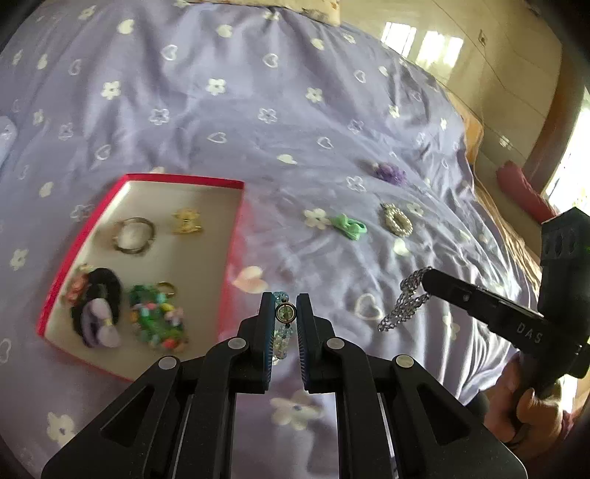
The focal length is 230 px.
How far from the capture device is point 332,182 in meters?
0.404

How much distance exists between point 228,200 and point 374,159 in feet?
1.295

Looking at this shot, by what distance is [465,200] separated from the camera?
0.632 meters

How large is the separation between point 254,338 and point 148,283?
0.645ft

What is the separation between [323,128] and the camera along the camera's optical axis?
1.696 feet

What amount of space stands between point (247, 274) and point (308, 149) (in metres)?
0.330

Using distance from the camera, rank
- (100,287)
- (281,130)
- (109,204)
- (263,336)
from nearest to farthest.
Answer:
(263,336), (100,287), (109,204), (281,130)

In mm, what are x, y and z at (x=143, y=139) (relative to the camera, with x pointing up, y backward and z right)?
(204, -355, -278)

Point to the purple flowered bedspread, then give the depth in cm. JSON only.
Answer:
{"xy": [258, 129], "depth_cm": 45.0}

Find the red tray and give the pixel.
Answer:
(231, 228)

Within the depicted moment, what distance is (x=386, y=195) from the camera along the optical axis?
0.432 metres

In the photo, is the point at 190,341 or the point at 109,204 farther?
the point at 109,204

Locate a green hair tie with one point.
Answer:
(349, 226)

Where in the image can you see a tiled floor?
(497, 73)

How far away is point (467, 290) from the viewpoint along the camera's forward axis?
11.9 cm

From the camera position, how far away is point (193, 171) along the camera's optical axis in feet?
1.170

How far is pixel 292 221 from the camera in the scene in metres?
0.325

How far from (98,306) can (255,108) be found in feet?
1.600

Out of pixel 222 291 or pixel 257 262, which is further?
pixel 257 262

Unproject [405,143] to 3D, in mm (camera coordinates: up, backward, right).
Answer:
(303, -581, 372)

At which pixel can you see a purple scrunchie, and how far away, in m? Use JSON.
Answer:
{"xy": [391, 172], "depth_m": 0.455}

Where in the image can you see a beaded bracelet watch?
(284, 313)

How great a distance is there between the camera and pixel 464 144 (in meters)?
0.641
